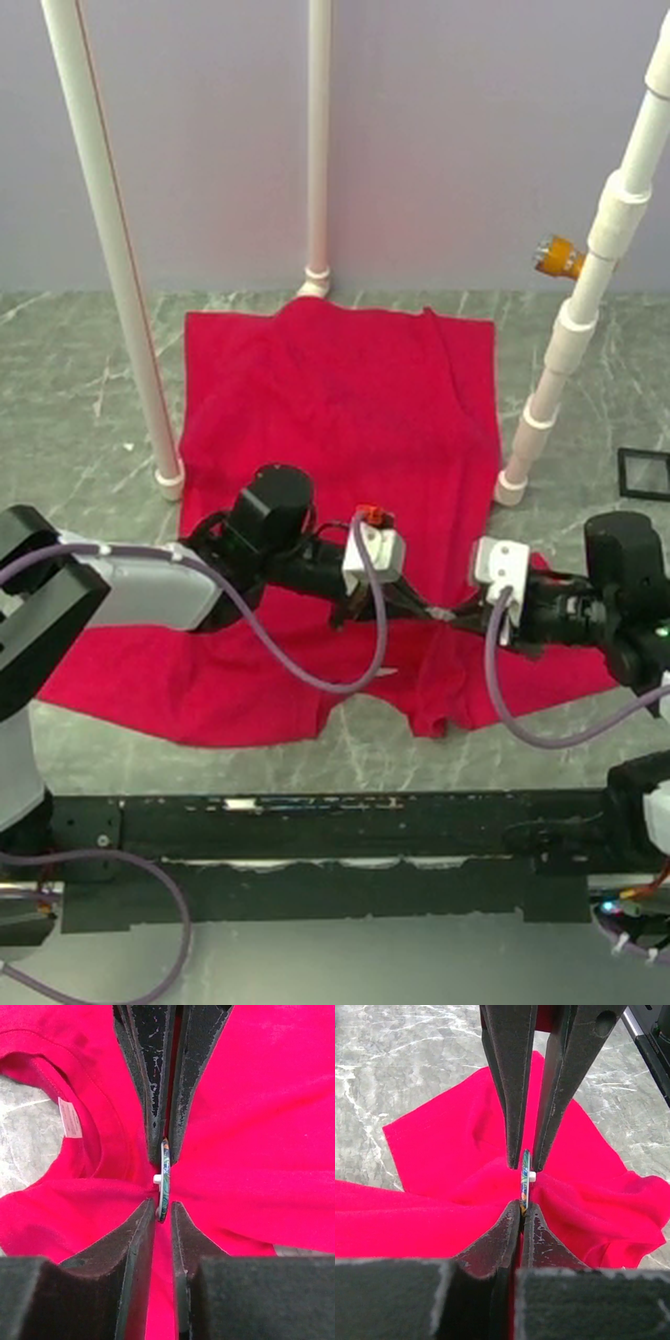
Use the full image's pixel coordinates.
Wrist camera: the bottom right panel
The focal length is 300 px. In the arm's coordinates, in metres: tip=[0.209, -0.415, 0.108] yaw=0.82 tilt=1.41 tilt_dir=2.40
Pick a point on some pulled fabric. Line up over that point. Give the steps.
Pulled fabric: at (348, 1215)
Going straight down, the gripper lands at: (539, 1258)
Offset right in the image ≈ -0.146 m
Offset up in the image ≈ 0.027 m
Image right, in the arm's axes = (cos(yaw), sin(yaw)) = (cos(0.82), sin(0.82)) = (0.682, 0.731)
Image up, in the arm's axes = (-sin(yaw), cos(yaw)) = (-0.731, 0.682)
Move = offset right × image right + offset up × image up = -0.146 × (0.682, 0.731) + 0.027 × (-0.731, 0.682) = (-0.119, -0.088) m
Target = tip + move = (0.209, -0.415) + (-0.119, -0.088) = (0.090, -0.503) m
Length of the move = √((-0.119)² + (-0.088)²) = 0.148 m
Lined up already (within 0.02 m)? 0.148 ≥ 0.02, so no
